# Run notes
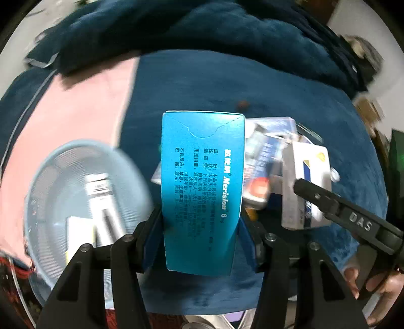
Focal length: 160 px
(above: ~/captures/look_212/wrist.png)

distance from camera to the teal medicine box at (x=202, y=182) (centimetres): 10.4
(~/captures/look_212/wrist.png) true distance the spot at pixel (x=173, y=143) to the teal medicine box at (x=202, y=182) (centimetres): 3.3
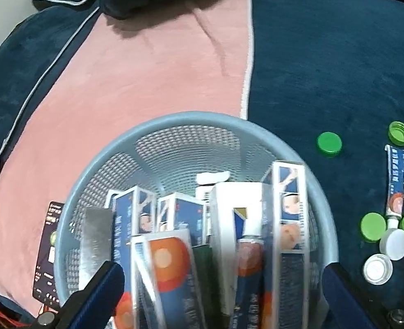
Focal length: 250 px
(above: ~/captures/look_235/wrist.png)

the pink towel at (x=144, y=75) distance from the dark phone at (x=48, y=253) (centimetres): 31.9
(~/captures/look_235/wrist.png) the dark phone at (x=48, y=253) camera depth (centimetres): 30.2
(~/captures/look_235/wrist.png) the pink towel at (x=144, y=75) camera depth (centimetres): 40.9
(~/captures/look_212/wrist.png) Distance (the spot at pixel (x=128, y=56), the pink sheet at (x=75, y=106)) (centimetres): 25.4
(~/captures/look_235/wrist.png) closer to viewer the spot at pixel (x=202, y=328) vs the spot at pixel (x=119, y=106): spot at pixel (x=202, y=328)
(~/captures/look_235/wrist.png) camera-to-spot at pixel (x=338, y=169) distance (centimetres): 24.5
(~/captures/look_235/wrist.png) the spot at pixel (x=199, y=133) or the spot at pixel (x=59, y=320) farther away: spot at pixel (x=199, y=133)
